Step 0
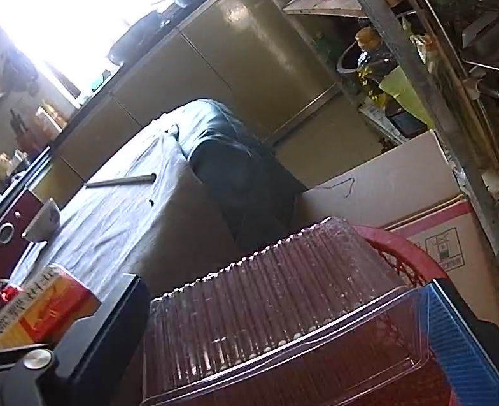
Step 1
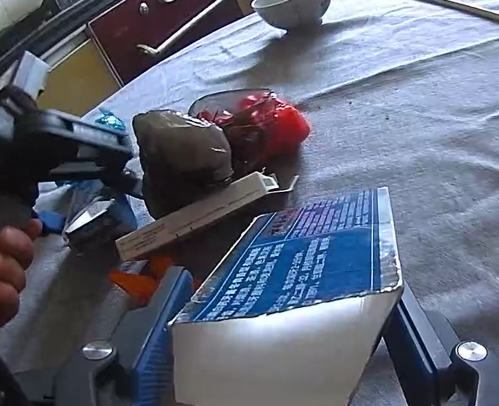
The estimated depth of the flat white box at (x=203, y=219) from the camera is 23 centimeters.
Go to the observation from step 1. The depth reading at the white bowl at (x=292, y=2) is 44 centimeters.
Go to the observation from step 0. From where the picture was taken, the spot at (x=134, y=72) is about 162 centimeters away.
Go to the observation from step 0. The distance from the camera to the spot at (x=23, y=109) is 211 centimeters.
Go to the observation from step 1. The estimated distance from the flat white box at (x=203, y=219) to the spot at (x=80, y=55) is 64 centimeters.
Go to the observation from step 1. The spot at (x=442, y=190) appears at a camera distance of 21 centimeters.
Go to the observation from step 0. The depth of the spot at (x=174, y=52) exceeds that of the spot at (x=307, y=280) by 149 centimeters.
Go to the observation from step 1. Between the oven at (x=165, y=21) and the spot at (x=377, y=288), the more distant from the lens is the oven at (x=165, y=21).
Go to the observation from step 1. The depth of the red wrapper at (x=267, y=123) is 27 centimeters.
